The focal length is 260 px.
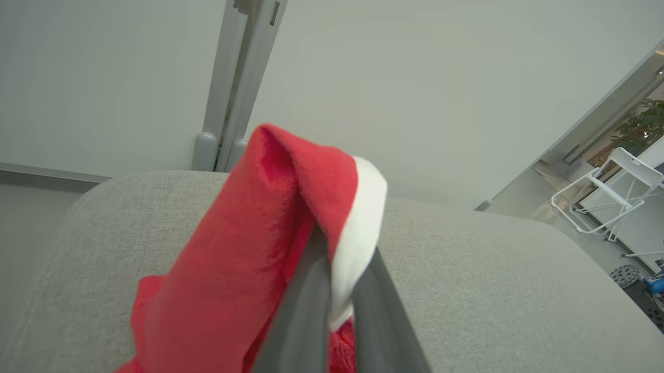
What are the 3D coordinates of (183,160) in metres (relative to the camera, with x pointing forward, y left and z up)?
(0.537, 0.312, 0.054)

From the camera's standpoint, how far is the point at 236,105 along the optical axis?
1.608ft

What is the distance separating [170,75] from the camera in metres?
0.419

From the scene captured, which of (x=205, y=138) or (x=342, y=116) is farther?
(x=342, y=116)

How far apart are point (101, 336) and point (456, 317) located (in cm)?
27.9

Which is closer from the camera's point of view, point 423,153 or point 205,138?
point 205,138

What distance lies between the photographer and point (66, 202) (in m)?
0.497

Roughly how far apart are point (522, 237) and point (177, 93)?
680 millimetres

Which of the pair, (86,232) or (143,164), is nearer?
(86,232)

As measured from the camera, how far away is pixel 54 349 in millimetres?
130

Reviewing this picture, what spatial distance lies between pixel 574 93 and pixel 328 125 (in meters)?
0.730

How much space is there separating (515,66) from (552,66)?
119 millimetres

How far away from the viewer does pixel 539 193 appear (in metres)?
2.777

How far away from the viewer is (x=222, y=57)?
425 millimetres

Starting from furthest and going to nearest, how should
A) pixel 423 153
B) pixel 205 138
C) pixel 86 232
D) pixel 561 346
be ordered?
pixel 423 153, pixel 205 138, pixel 561 346, pixel 86 232

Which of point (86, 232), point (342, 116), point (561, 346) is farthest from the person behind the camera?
point (342, 116)

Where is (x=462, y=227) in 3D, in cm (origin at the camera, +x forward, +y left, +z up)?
(39.1, -20.5, -6.4)

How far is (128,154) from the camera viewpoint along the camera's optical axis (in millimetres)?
495

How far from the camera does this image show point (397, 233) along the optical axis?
0.309 m

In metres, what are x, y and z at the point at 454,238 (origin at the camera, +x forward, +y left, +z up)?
(0.354, -0.173, -0.073)

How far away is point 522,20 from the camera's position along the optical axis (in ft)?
1.665

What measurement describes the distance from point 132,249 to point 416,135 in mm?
632

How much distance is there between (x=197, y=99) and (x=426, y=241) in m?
0.450
